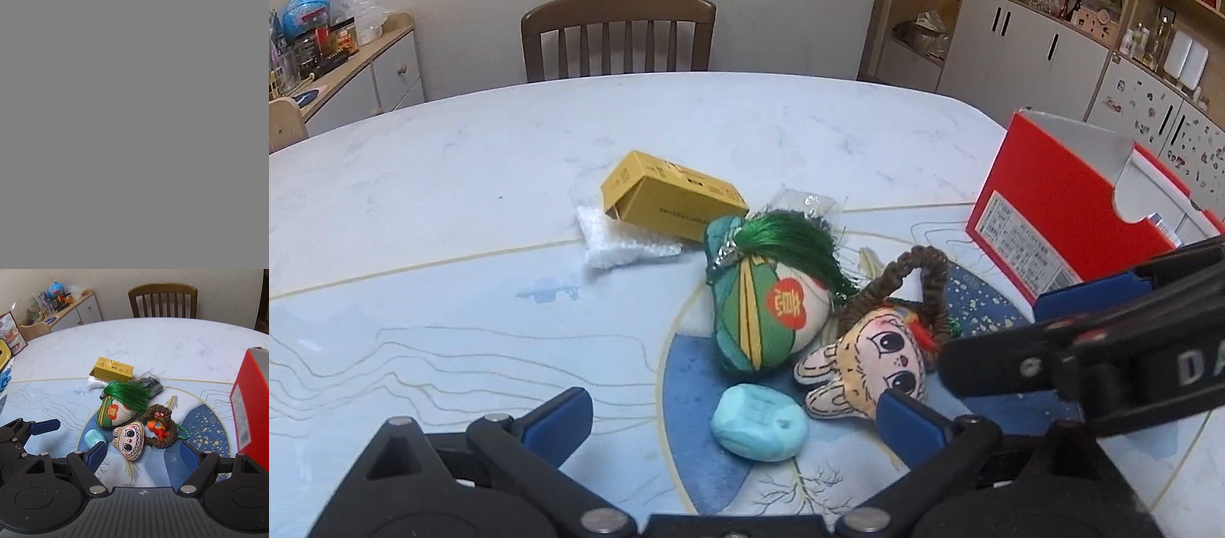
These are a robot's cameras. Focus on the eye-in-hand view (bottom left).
The real-world distance between the doll-face plush located at <129, 439> and the open red box located at <256, 414> is approximately 0.167 m.
The distance from the camera to the spot at <180, 412> comes out to 0.248 m.
The direct distance between the spot at <189, 287> and the spot at <138, 476> works out to 1.020 m.
